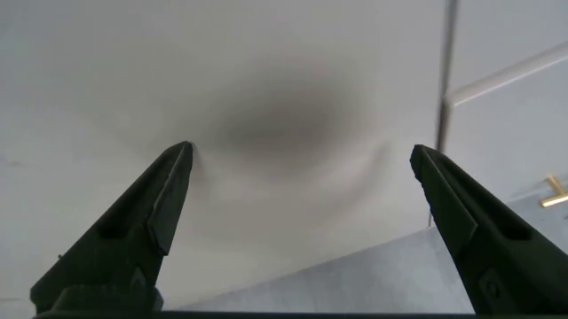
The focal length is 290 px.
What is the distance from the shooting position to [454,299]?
20.92 inches

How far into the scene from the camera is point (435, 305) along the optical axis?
540mm

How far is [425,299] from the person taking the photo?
549mm
